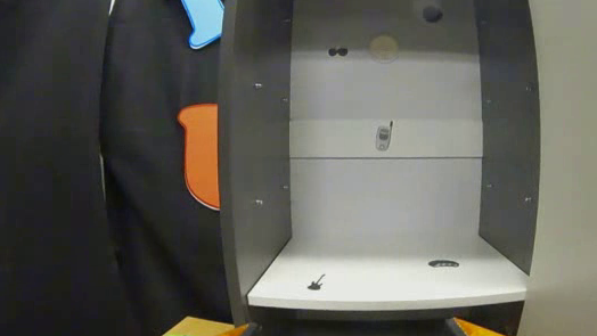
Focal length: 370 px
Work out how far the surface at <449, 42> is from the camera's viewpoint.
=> 55.6 centimetres
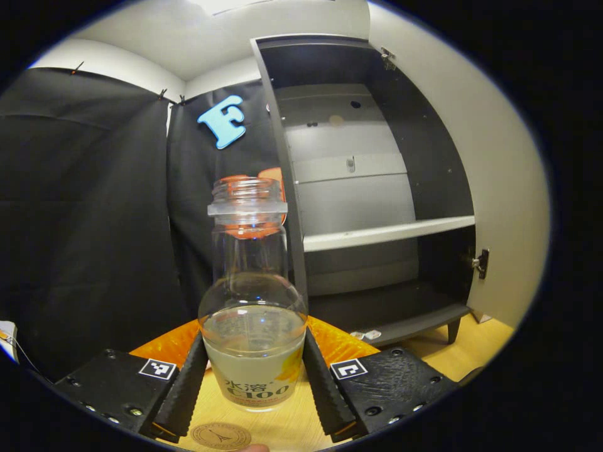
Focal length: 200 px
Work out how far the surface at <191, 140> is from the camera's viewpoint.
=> 77.5 centimetres
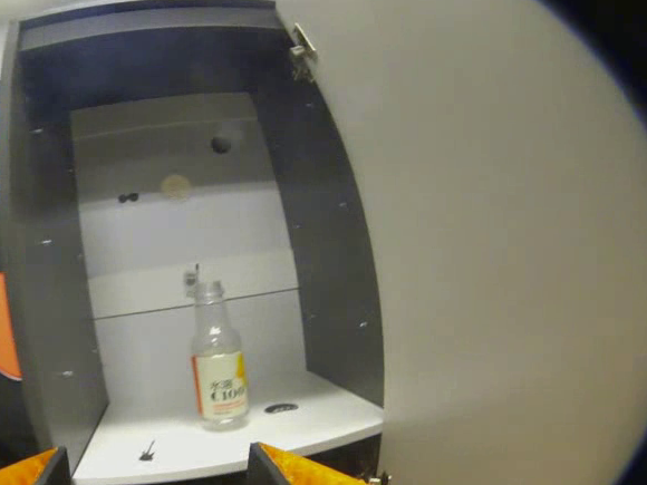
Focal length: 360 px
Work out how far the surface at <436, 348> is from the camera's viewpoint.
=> 26.9 centimetres
